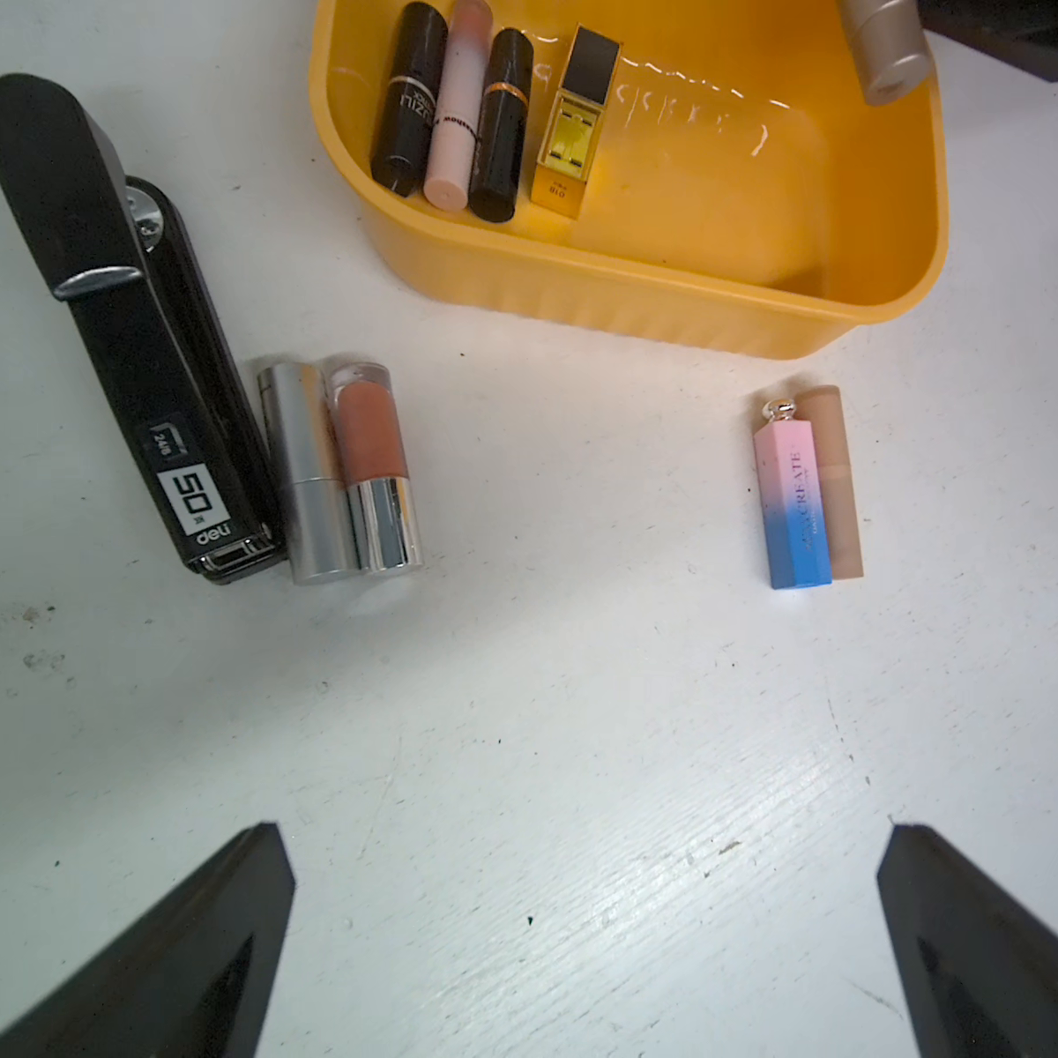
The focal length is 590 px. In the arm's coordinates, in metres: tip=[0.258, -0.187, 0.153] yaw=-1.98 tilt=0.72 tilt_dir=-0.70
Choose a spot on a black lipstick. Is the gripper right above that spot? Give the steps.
Black lipstick: pixel (406, 93)
Going straight down, the gripper lands at: (515, 742)
Offset right in the image ≈ -0.055 m
Offset up in the image ≈ 0.240 m
Image right, in the arm's axes = (cos(yaw), sin(yaw)) = (cos(-1.98), sin(-1.98)) = (-0.398, -0.917)
Image up, in the arm's axes = (-sin(yaw), cos(yaw)) = (0.917, -0.398)
Move = offset right × image right + offset up × image up = -0.055 × (-0.398, -0.917) + 0.240 × (0.917, -0.398) = (0.242, -0.045) m
New position = tip + move = (0.258, -0.187) + (0.242, -0.045) = (0.500, -0.232) m
Distance to move = √(0.242² + (-0.045)²) = 0.246 m
Lined up (within 0.02 m)? 0.246 ≥ 0.02, so no
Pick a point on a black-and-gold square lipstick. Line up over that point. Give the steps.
Black-and-gold square lipstick: pixel (571, 126)
Going straight down, the gripper lands at: (515, 742)
Offset right in the image ≈ 0.014 m
Offset up in the image ≈ 0.240 m
Image right, in the arm's axes = (cos(yaw), sin(yaw)) = (cos(-1.98), sin(-1.98)) = (-0.398, -0.917)
Image up, in the arm's axes = (-sin(yaw), cos(yaw)) = (0.917, -0.398)
Move = offset right × image right + offset up × image up = 0.014 × (-0.398, -0.917) + 0.240 × (0.917, -0.398) = (0.215, -0.108) m
New position = tip + move = (0.258, -0.187) + (0.215, -0.108) = (0.473, -0.295) m
Distance to move = √(0.215² + (-0.108)²) = 0.241 m
Lined up already (within 0.02 m)? 0.241 ≥ 0.02, so no
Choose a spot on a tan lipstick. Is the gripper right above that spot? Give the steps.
Tan lipstick: pixel (843, 485)
Going straight down, the gripper lands at: (515, 742)
Offset right in the image ≈ 0.139 m
Offset up in the image ≈ 0.101 m
Image right, in the arm's axes = (cos(yaw), sin(yaw)) = (cos(-1.98), sin(-1.98)) = (-0.398, -0.917)
Image up, in the arm's axes = (-sin(yaw), cos(yaw)) = (0.917, -0.398)
Move = offset right × image right + offset up × image up = 0.139 × (-0.398, -0.917) + 0.101 × (0.917, -0.398) = (0.037, -0.168) m
New position = tip + move = (0.258, -0.187) + (0.037, -0.168) = (0.295, -0.355) m
Distance to move = √(0.037² + (-0.168)²) = 0.172 m
Lined up (within 0.02 m)? 0.172 ≥ 0.02, so no
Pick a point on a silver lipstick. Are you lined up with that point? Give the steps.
Silver lipstick: pixel (309, 475)
Going straight down, the gripper lands at: (515, 742)
Offset right in the image ≈ -0.078 m
Offset up in the image ≈ 0.089 m
Image right, in the arm's axes = (cos(yaw), sin(yaw)) = (cos(-1.98), sin(-1.98)) = (-0.398, -0.917)
Image up, in the arm's axes = (-sin(yaw), cos(yaw)) = (0.917, -0.398)
Move = offset right × image right + offset up × image up = -0.078 × (-0.398, -0.917) + 0.089 × (0.917, -0.398) = (0.113, 0.036) m
New position = tip + move = (0.258, -0.187) + (0.113, 0.036) = (0.371, -0.151) m
Distance to move = √(0.113² + 0.036²) = 0.119 m
Lined up (within 0.02 m)? 0.119 ≥ 0.02, so no
